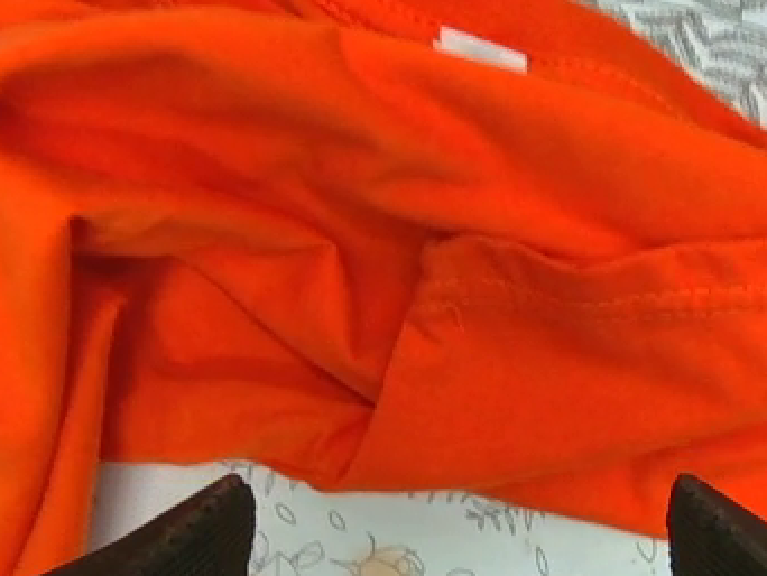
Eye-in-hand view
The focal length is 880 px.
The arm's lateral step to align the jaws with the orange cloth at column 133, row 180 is 7.6 cm to the left.
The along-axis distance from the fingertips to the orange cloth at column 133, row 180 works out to 8.5 cm.
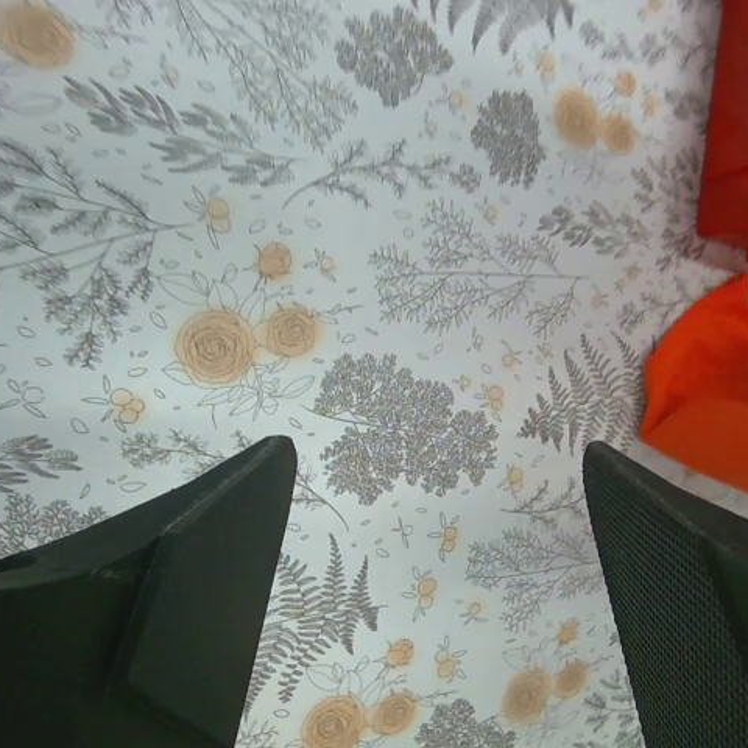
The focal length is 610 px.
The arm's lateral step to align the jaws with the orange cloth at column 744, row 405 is 21.4 cm to the right.
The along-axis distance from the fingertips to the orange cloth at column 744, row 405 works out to 17.8 cm.
